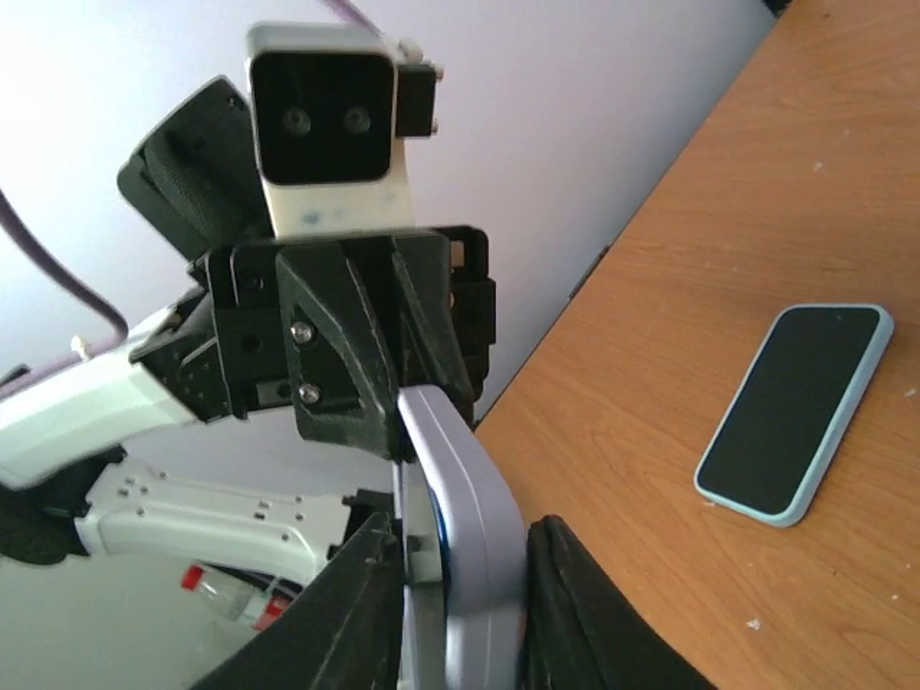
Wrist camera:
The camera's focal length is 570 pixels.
If I'm looking through this camera, how far away is the blue-edged phone?
[a] 1106 mm [b] 618 mm [c] 346 mm

c

I'm curious how long the blue-edged phone is.
[a] 73 mm [b] 150 mm [c] 628 mm [d] 306 mm

b

